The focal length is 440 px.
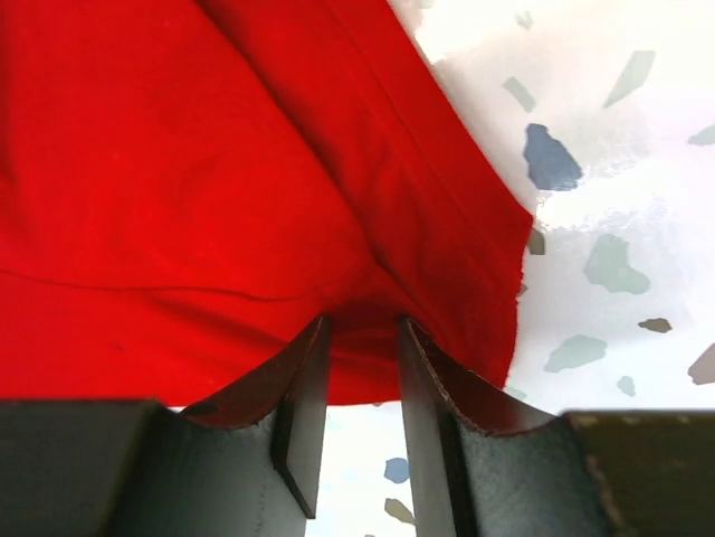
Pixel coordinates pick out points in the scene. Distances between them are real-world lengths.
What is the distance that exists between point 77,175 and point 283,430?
140mm

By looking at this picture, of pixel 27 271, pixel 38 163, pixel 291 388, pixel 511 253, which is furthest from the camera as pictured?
pixel 27 271

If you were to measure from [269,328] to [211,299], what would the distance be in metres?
0.024

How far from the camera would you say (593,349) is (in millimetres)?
144

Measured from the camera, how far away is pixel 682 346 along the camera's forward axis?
136 mm

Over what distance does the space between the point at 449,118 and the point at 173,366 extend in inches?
5.73

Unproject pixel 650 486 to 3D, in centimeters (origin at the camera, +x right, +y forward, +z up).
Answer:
(2.0, 3.0, -1.5)

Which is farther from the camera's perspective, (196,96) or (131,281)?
(131,281)

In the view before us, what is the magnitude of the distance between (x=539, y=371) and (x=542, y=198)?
0.061m

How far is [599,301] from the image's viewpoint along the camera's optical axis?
136 mm

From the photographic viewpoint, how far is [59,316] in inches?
7.47

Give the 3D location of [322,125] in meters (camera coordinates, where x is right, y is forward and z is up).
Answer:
(-0.013, 0.132, 0.045)

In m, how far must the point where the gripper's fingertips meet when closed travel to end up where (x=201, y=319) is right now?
0.064

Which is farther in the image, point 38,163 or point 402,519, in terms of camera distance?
point 402,519

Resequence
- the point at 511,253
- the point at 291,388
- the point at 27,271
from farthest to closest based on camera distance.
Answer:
the point at 27,271
the point at 511,253
the point at 291,388

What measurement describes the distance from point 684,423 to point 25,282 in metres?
0.230

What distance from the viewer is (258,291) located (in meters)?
0.157

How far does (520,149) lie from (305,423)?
0.093 metres

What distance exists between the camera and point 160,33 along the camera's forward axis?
128 mm

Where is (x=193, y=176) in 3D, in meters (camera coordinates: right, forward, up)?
(-0.058, 0.146, 0.033)

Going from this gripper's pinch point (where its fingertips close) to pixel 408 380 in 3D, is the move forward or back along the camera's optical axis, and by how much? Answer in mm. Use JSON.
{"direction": "back", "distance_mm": 30}

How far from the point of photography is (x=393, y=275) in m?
0.145

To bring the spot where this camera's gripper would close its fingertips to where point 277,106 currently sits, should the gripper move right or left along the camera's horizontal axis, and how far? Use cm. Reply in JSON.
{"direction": "left", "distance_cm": 2.5}

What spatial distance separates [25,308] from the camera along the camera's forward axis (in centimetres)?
19.4

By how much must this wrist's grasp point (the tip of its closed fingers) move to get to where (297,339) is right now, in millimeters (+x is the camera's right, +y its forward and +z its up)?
(-17, -28, 0)

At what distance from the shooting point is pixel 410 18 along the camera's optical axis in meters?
0.117

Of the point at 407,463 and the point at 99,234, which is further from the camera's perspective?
the point at 407,463
